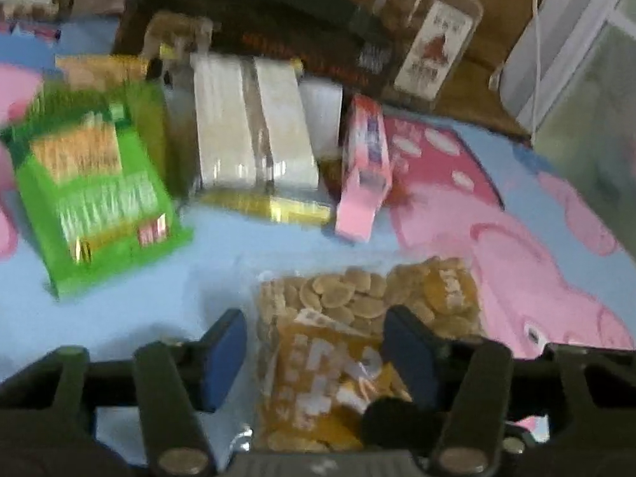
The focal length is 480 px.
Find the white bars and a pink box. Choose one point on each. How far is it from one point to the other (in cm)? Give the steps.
White bars: at (252, 128), depth ≈ 23.8 cm
Pink box: at (361, 167), depth ≈ 26.1 cm
Difference in the image plane ≈ 6.0 cm
Depth difference = 26.1 - 23.8 = 2.3 cm
Distance = √(difference in the image plane² + depth difference²) = √(6.0² + 2.3²) = 6.4 cm
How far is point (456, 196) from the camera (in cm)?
37.4
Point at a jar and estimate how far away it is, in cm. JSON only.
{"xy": [433, 39], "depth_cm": 44.2}
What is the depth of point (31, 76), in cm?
25.5
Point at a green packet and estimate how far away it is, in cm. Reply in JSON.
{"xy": [89, 192], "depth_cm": 17.3}
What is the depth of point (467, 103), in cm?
62.1
